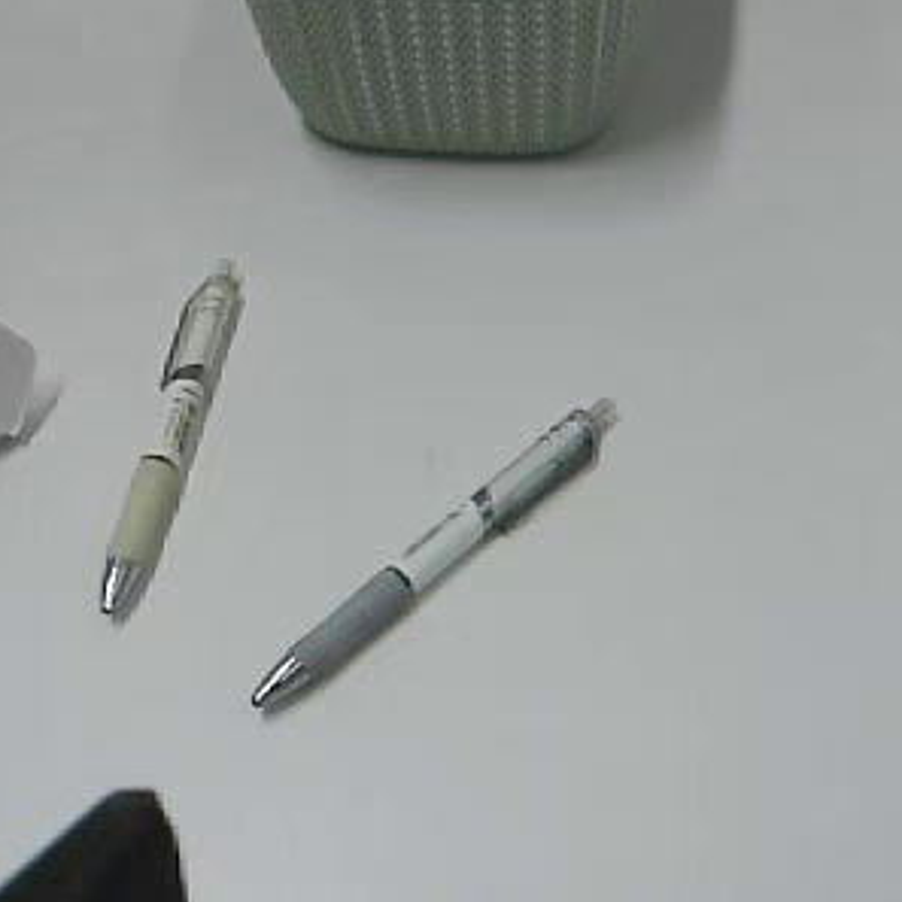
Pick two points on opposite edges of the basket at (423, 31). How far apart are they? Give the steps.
Actual size ≈ 12.7 cm
Edges: (262, 33), (642, 33)
Size in the image = 642 − 262 = 380 px
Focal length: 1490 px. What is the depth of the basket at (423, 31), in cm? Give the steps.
Distance from the camera = focal length × actual size / size in the image = 1490 × 12.7 / 380 = 49.8 cm
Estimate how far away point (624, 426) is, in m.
0.453
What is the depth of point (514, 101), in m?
0.506
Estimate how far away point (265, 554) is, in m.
0.424
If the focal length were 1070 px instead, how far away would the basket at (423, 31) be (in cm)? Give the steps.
Distance from the camera = focal length × actual size / size in the image = 1070 × 12.7 / 380 = 35.8 cm
